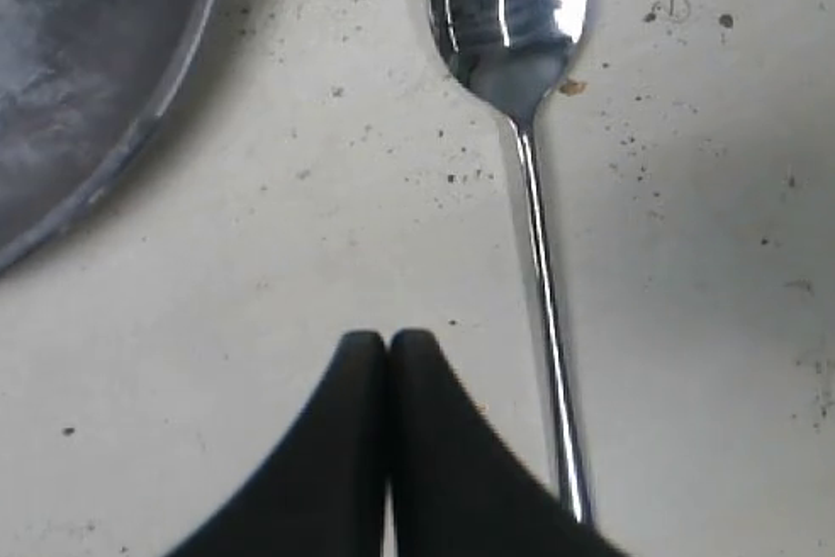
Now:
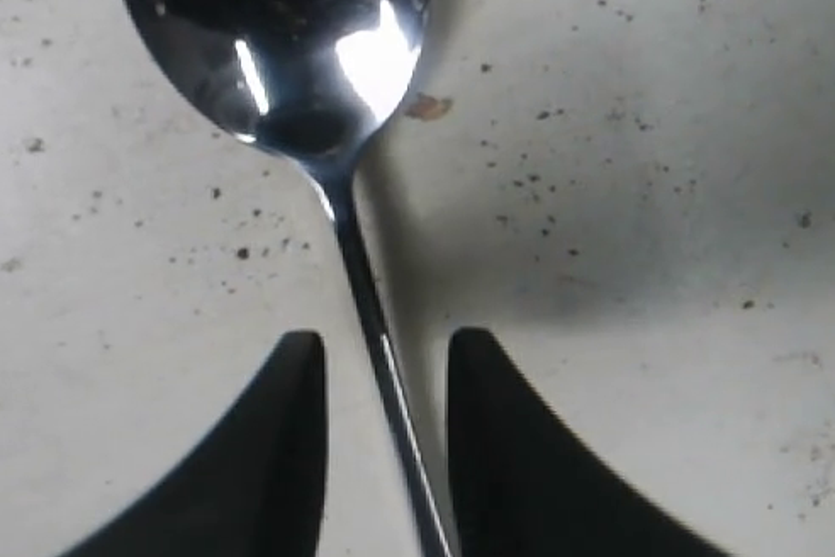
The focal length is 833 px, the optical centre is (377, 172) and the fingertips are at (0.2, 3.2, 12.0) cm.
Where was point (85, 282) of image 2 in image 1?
[348, 191]
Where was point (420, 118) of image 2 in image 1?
[566, 93]
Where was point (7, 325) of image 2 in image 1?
[291, 220]
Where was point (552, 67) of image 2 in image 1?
[643, 69]
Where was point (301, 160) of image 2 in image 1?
[505, 101]
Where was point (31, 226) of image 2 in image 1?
[322, 147]
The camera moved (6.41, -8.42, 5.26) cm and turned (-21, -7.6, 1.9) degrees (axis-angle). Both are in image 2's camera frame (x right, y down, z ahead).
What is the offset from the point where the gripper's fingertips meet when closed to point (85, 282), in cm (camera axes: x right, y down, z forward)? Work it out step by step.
Same point in image 1: (348, 191)
Lens distortion: small
With the camera's turn undone = (348, 191) rotated by (21, 7.6, -1.9) degrees = (457, -128)
Shift in y = -128 - 282 = -410 px
Pixels from centre = -128 - 172 = -300 px
Depth = (focal length · move down - pixels from centre · move ahead) / shift = (833 · (-8.42) - (-300) · 5.26) / (-410) = (-7013.86 - (-1578)) / (-410) = -5435.86 / (-410) = 13.3 cm
Right of the camera = (x - centre x) · depth / focal length = (85 - 377) · 13.3 / 833 = -4.7 cm
Down from the camera = (y - centre y) · depth / focal length = (282 - 172) · 13.3 / 833 = 1.8 cm
Offset = (right, down, depth) - fingertips = (-4.7, 1.8, 13.3) - (0.2, 3.2, 12.0) = (-4.9, -1.4, 1.3) cm
Between the fingers? no
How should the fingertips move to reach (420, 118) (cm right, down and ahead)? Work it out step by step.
Same point in image 1: (566, 93)
Lens distortion: small
With the camera's turn undone = (566, 93) rotated by (21, 7.6, -1.9) degrees = (709, -263)
Shift in y = -263 - 118 = -381 px
Pixels from centre = -263 - 172 = -435 px
Depth = (focal length · move down - pixels from centre · move ahead) / shift = (833 · (-8.42) - (-435) · 5.26) / (-381) = (-7013.86 - (-2288.1)) / (-381) = -4725.76 / (-381) = 12.4 cm
Right of the camera = (x - centre x) · depth / focal length = (420 - 377) · 12.4 / 833 = 0.6 cm
Down from the camera = (y - centre y) · depth / focal length = (118 - 172) · 12.4 / 833 = -0.8 cm
Offset = (right, down, depth) - fingertips = (0.6, -0.8, 12.4) - (0.2, 3.2, 12.0) = (0.4, -4.0, 0.4) cm
Between the fingers? no
